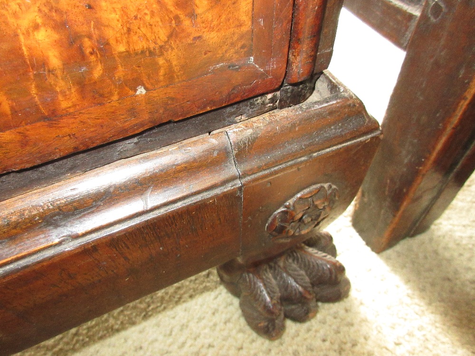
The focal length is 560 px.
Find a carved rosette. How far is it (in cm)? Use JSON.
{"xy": [302, 211], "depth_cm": 35.7}
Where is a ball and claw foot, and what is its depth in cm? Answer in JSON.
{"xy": [287, 285], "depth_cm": 45.1}
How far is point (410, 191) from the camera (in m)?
0.440
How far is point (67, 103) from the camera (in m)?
0.290
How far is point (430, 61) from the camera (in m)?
0.385
